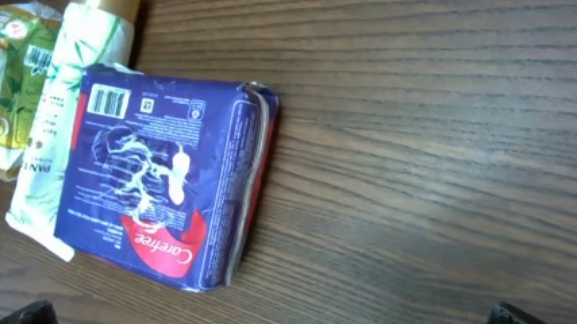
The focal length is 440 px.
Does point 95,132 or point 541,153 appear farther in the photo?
point 95,132

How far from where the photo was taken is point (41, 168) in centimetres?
30.2

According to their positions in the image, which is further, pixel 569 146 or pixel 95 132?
pixel 95 132

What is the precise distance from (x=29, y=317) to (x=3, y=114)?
0.995 ft

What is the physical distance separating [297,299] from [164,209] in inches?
4.01

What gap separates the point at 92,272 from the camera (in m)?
0.340

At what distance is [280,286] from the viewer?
284 millimetres

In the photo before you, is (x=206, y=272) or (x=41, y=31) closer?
(x=206, y=272)

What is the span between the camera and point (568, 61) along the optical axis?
0.778ft

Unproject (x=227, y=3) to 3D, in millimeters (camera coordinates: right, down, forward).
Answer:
(-44, -114, 314)

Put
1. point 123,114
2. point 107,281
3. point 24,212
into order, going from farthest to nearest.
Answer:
point 107,281, point 24,212, point 123,114

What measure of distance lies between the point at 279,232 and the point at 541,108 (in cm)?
16.7

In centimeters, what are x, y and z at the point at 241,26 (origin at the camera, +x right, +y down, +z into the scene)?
(-3.4, -9.6, 30.8)

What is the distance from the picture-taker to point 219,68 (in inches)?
12.28

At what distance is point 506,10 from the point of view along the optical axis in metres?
0.249

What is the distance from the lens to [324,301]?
27.3 centimetres

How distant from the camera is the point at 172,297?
312 mm

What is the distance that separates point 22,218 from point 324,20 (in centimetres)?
25.7

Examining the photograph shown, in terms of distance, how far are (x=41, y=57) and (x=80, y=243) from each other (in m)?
0.159

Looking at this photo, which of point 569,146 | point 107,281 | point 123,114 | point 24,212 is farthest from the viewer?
point 107,281

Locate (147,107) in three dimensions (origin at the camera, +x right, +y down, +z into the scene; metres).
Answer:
(-0.084, -0.033, 0.259)

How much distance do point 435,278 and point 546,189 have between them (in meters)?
0.075

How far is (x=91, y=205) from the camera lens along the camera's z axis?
10.58 inches
